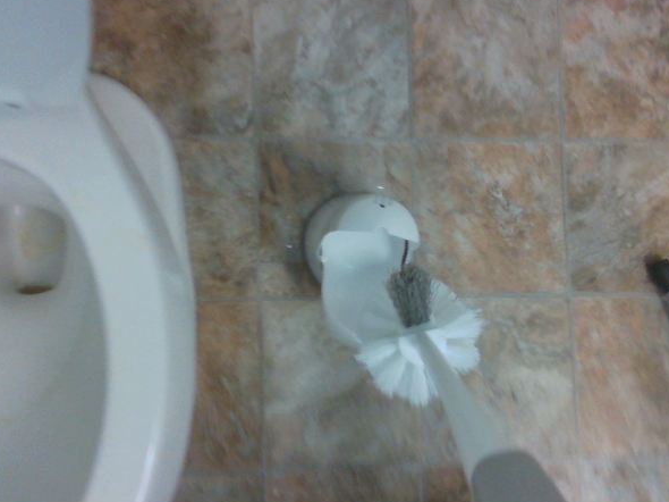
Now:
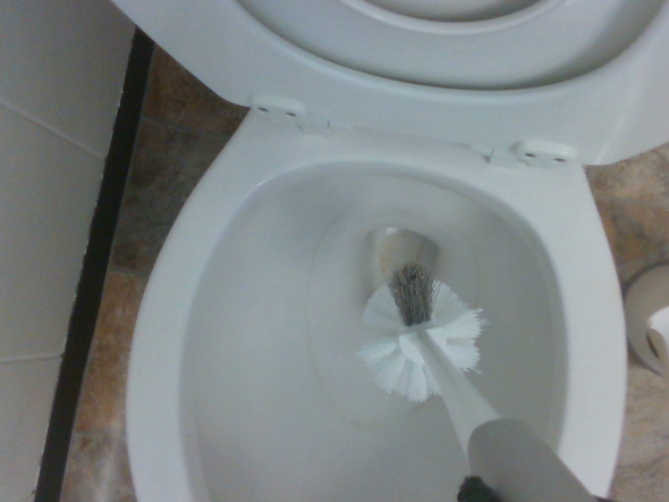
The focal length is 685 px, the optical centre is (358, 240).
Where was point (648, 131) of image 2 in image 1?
[64, 78]
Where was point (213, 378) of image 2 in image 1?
out of view
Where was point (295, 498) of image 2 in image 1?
out of view
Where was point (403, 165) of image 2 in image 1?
out of view
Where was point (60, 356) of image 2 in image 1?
out of view
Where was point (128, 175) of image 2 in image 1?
out of view
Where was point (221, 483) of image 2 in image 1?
out of view
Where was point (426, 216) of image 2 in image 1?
[24, 194]
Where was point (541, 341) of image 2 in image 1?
[101, 310]
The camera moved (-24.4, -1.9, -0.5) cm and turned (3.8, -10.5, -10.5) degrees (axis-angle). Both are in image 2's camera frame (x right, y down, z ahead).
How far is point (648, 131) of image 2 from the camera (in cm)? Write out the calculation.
Same point in image 1: (64, 78)
Lens distortion: small
With the camera's turn undone = (64, 78) rotated by (-3.8, 10.5, 10.5) degrees = (233, 96)
Parallax in x = 233 - 648 = -415 px
Pixels from centre = 233 - 358 = -125 px
Depth = (focal length · move right - pixels from centre · move ahead) / parallax = (685 · (-24.4) - (-125) · (-0.5)) / (-415) = (-16714 - 62.5) / (-415) = -16776.5 / (-415) = 40.4 cm
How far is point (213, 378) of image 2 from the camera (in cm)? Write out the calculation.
Same point in image 1: out of view, so can't triangulate
Depth ≈ 56.3 cm
